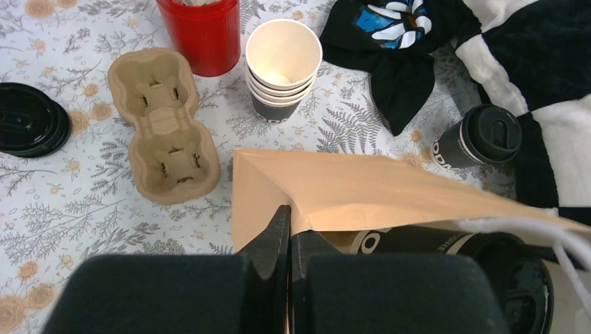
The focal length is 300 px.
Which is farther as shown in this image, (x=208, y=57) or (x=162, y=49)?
(x=208, y=57)

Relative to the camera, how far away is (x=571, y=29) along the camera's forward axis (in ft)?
1.320

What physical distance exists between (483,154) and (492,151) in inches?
0.48

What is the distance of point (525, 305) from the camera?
0.561 feet

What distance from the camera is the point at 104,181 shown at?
43.0 cm

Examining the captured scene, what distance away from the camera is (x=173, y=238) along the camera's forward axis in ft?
1.407

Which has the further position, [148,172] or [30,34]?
[30,34]

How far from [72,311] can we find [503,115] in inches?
20.09

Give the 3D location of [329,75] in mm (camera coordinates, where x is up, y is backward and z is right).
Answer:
(167, -527, 57)

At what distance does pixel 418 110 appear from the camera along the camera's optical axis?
532mm

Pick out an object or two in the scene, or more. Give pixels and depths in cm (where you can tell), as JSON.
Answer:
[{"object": "paper bag", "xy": [349, 187]}, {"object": "bagged cup", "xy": [519, 282], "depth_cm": 16.7}]

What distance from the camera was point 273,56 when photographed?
36.8 centimetres

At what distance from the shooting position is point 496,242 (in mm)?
172

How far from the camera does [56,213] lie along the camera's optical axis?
41.1cm

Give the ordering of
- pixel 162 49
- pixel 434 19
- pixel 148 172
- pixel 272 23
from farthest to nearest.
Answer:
1. pixel 434 19
2. pixel 162 49
3. pixel 148 172
4. pixel 272 23

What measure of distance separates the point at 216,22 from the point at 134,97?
152 mm

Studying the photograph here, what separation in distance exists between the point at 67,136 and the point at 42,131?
1.23 inches

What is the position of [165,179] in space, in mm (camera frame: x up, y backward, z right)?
(-13, -412, -181)
